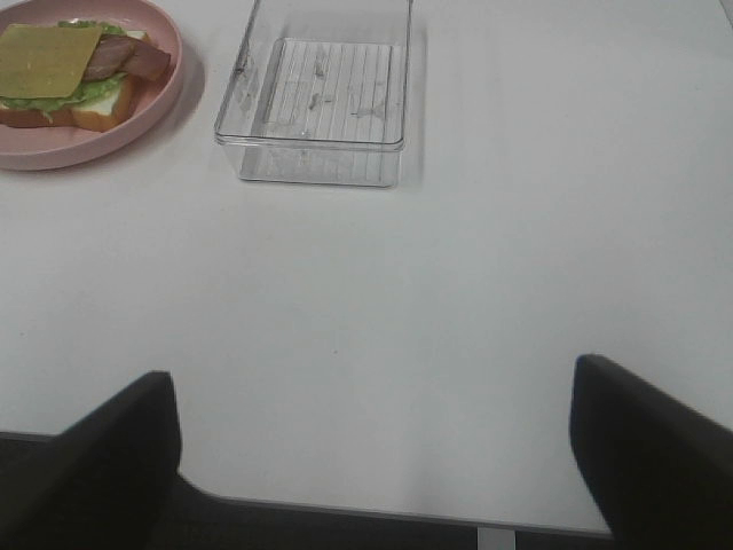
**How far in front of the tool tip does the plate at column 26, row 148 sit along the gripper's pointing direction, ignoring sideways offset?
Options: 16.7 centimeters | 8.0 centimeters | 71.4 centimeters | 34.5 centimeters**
34.5 centimeters

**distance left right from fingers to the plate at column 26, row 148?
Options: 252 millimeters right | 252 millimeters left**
252 millimeters left

